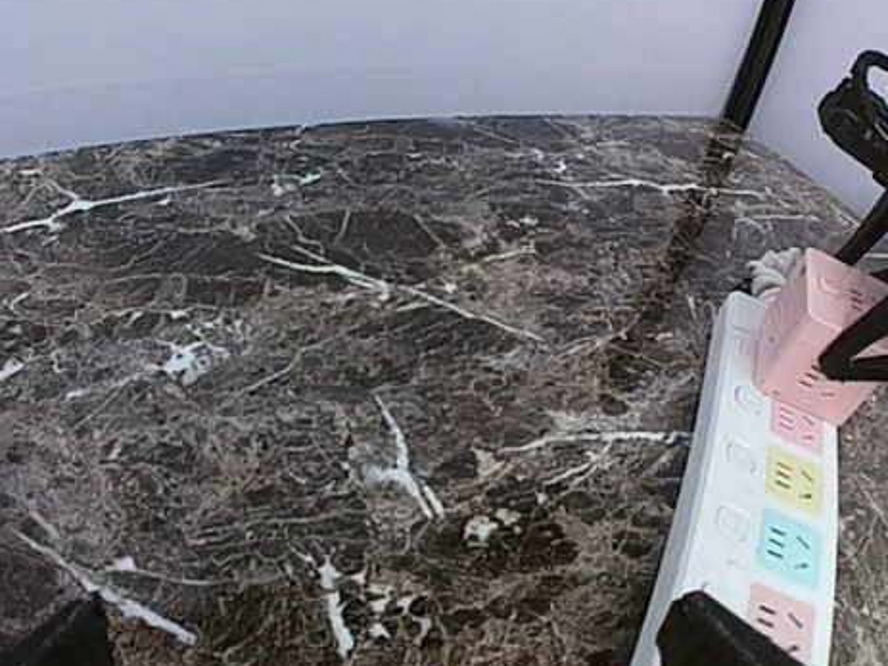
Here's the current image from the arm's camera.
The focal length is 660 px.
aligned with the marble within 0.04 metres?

no

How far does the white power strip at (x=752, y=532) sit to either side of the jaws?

0.153 metres right

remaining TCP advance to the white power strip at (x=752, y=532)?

about 0.113 metres

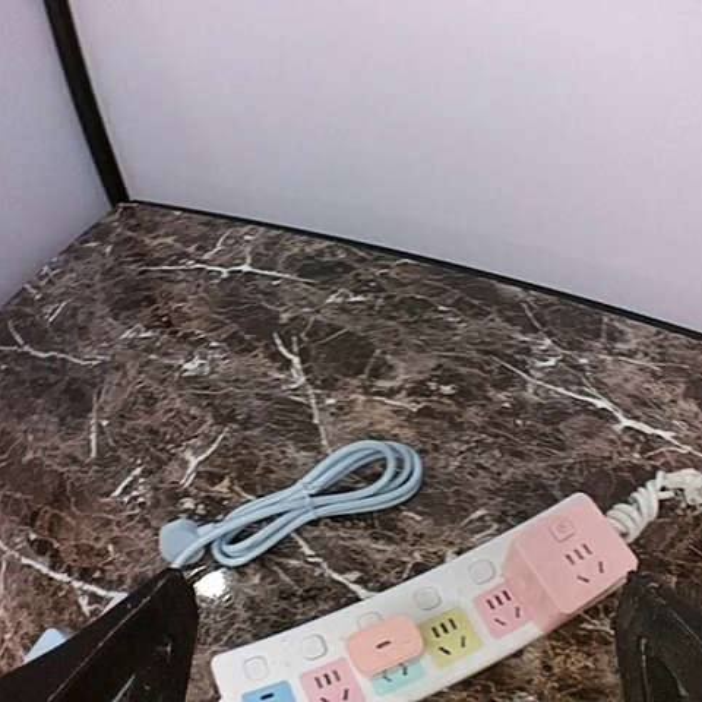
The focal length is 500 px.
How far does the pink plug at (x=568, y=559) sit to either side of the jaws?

0.095 metres right

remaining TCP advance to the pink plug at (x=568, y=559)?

about 0.128 metres

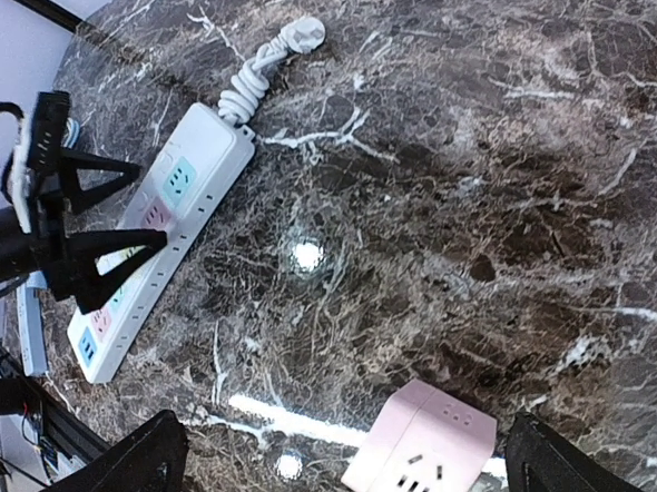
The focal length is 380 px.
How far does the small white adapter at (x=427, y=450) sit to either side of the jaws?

0.038 metres right

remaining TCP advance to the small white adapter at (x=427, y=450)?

about 0.042 metres

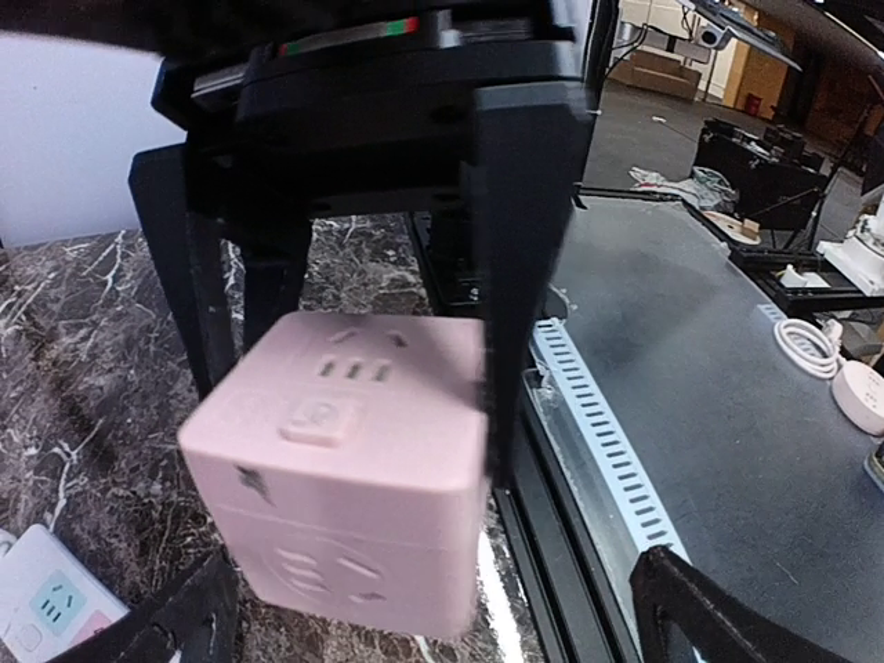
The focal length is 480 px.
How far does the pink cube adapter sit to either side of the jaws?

0.019 metres left

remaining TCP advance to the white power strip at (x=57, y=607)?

about 0.040 metres

